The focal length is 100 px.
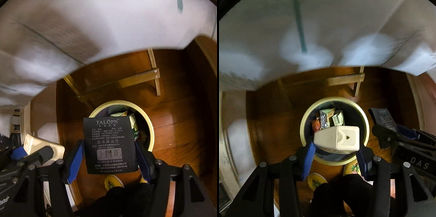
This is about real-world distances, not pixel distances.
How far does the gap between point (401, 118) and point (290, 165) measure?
0.611 metres

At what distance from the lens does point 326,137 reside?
0.309 feet

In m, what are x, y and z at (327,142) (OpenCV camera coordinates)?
(0.000, 0.031, 0.091)

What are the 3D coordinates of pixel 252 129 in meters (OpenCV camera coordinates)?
(-0.449, 0.120, 0.490)

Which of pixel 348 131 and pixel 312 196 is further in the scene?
pixel 312 196

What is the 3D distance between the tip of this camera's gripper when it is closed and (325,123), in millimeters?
256

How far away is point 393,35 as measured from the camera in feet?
0.208

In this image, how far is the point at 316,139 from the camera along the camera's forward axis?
0.324 feet

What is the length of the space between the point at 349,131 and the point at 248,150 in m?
0.609

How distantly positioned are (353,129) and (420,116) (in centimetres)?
44.5

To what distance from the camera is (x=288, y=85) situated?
0.412m

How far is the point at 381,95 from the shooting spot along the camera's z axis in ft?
2.003

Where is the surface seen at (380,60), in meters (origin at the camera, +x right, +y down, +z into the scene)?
(0.073, -0.069, 0.121)

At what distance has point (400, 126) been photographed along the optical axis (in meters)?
0.138

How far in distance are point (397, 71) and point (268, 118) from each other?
29.84 inches

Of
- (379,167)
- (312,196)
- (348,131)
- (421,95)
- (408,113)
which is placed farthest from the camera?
(312,196)

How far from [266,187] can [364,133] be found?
0.314m

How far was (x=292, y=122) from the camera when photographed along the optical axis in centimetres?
53.3

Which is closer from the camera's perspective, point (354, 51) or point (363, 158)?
point (363, 158)

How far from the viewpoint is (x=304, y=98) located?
559mm

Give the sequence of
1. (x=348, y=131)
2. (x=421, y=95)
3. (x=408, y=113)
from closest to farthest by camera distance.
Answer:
(x=348, y=131)
(x=421, y=95)
(x=408, y=113)

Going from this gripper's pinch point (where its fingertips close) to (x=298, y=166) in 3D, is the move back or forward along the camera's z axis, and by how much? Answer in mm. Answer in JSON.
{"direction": "back", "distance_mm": 60}

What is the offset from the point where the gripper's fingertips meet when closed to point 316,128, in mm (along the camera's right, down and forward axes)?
(-49, 36, 257)

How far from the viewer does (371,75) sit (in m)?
0.624

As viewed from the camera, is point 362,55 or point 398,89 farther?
point 398,89

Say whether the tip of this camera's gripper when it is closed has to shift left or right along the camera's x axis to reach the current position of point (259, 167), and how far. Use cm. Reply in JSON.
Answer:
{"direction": "left", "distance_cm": 6.3}

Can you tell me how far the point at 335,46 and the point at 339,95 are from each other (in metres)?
0.499
